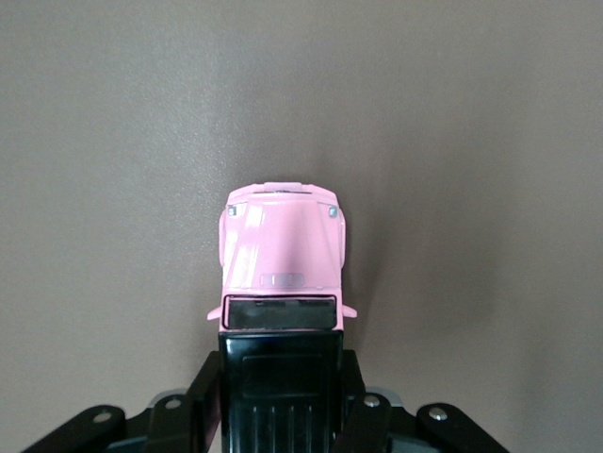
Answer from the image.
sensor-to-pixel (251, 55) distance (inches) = 6.4
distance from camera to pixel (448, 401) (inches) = 7.3
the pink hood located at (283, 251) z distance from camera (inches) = 5.3
